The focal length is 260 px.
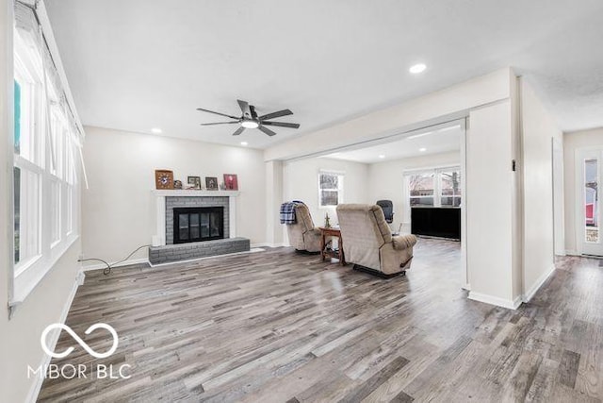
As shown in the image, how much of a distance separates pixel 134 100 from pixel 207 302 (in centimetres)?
276

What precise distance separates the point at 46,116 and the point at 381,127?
3627 mm

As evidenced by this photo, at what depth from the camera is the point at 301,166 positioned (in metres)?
7.46

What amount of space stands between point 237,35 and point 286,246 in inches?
197

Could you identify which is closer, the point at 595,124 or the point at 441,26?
the point at 441,26

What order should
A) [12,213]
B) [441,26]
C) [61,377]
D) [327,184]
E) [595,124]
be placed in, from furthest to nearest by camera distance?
[327,184] > [595,124] > [441,26] > [61,377] > [12,213]

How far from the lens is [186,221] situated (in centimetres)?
554

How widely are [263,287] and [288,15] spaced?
9.52 feet

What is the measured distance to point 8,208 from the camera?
1.12 meters

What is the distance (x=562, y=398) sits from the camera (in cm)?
149

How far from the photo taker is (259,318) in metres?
2.51

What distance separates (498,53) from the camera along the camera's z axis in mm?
2420

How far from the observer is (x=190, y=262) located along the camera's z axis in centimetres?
482

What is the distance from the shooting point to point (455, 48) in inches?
92.7

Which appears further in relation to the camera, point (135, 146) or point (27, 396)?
point (135, 146)

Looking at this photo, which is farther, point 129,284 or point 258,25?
point 129,284

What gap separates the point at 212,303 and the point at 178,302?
40 cm

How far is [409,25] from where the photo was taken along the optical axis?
206 cm

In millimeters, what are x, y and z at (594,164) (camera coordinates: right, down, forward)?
(5410, -680, 4859)

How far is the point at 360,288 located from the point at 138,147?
15.4 ft

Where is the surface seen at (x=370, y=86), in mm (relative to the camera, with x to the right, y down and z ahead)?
(824, -1368, 3127)

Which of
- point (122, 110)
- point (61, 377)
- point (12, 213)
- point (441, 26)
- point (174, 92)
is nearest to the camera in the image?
point (12, 213)

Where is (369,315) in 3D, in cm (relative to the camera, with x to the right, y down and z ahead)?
(66, 110, 254)
